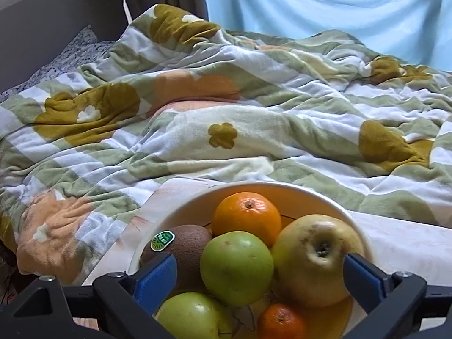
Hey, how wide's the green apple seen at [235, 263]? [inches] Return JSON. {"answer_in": 1.9}
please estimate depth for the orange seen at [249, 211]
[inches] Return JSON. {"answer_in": 9.8}
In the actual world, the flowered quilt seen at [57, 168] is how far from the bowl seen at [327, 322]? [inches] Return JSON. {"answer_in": 28.0}
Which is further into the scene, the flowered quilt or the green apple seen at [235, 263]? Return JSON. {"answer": "flowered quilt"}
